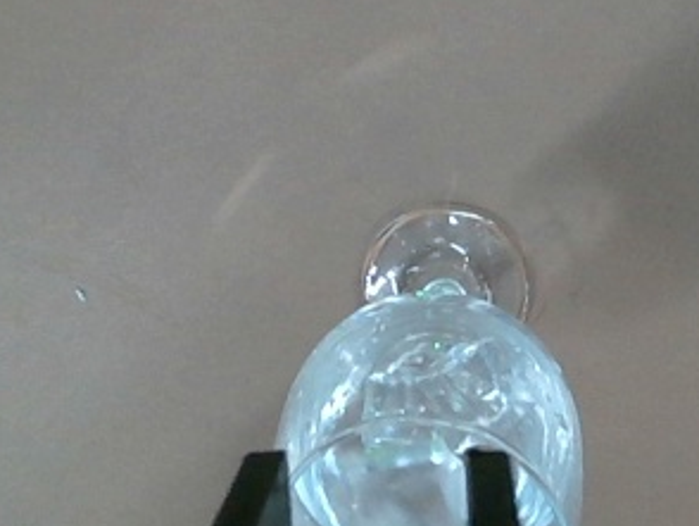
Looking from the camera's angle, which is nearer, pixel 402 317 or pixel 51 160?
pixel 402 317

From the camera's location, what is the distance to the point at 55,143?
1.266ft

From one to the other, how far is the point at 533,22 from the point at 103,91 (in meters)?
0.175

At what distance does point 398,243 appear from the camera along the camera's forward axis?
37.5cm

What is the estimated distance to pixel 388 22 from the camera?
35.6 centimetres

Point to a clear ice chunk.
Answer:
[395,505]

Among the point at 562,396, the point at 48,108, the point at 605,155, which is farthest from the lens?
the point at 48,108

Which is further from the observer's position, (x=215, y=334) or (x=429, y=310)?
(x=215, y=334)

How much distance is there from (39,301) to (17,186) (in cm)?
4.9

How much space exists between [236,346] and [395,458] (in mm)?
215

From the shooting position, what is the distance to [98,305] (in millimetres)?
402

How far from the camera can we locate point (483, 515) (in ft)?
0.453

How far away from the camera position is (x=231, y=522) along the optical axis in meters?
0.140

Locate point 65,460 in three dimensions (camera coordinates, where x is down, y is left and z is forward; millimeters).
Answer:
(84, 122, 422)

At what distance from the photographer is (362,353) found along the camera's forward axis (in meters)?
0.200

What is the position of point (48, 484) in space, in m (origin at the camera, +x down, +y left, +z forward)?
(0.095, 0.130, 0.426)

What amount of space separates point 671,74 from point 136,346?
24.8 centimetres

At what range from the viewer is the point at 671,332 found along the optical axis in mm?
373
